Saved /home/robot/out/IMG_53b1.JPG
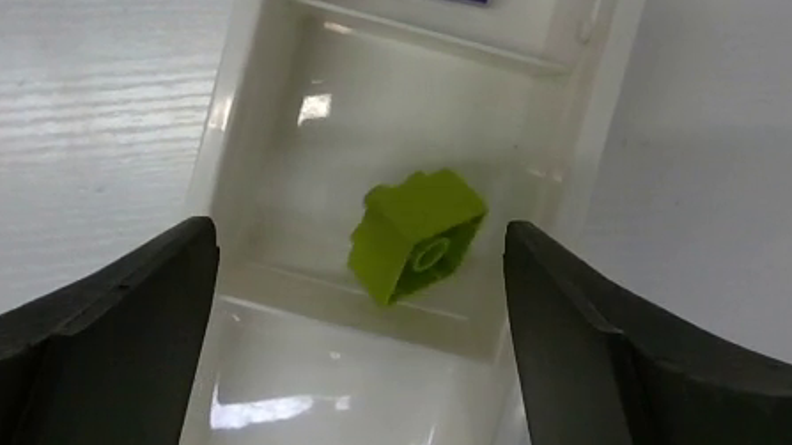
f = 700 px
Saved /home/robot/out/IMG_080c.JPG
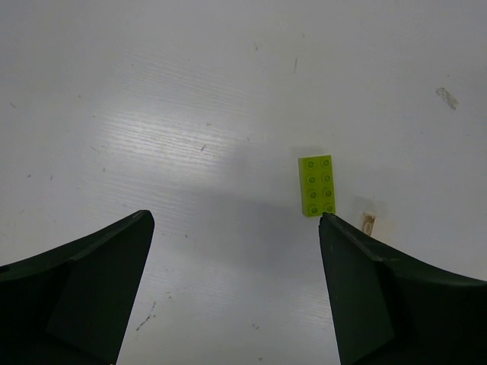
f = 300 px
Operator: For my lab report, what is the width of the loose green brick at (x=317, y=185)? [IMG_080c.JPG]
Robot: 3.5 cm
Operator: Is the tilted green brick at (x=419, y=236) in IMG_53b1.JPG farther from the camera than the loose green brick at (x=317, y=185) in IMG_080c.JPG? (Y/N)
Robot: N
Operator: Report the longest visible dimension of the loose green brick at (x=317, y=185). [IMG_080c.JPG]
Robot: 6.3 cm
